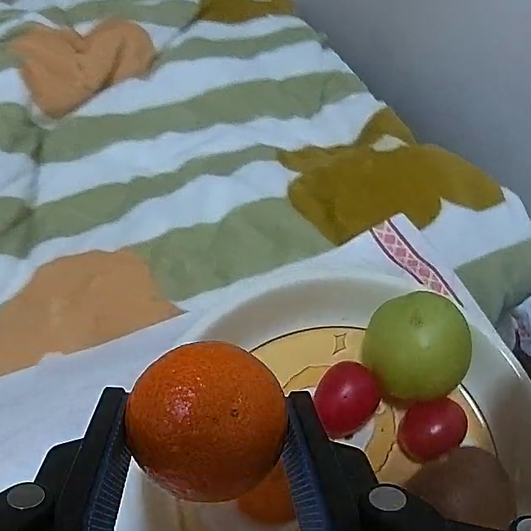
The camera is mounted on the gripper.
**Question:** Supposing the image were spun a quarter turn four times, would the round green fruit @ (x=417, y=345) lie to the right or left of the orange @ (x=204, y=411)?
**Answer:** right

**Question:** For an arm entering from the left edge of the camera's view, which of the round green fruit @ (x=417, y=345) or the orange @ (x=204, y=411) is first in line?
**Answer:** the orange

